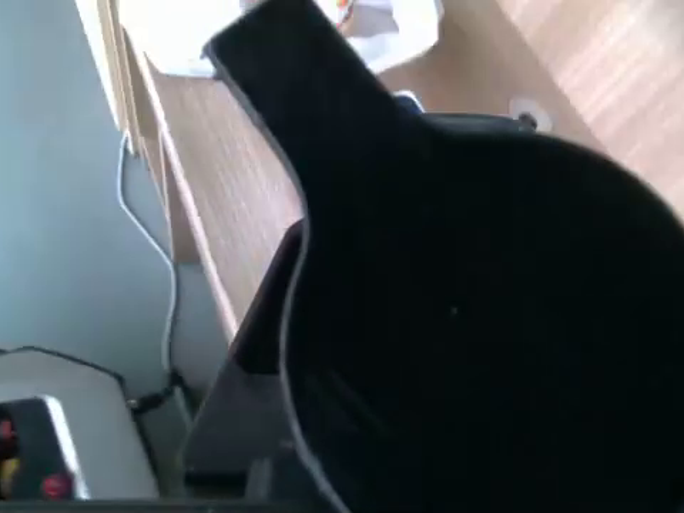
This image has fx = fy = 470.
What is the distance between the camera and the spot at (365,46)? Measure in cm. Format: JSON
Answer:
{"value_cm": 50.1}
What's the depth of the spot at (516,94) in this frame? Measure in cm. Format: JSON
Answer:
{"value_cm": 56.4}
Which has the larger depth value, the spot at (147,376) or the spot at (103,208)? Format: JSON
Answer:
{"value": "spot at (103,208)"}
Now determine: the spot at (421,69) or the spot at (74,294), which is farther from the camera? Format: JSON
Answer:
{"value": "spot at (74,294)"}
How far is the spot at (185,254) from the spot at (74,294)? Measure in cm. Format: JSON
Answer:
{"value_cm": 24.0}
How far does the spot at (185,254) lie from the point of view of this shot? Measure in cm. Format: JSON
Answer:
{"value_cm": 107.6}
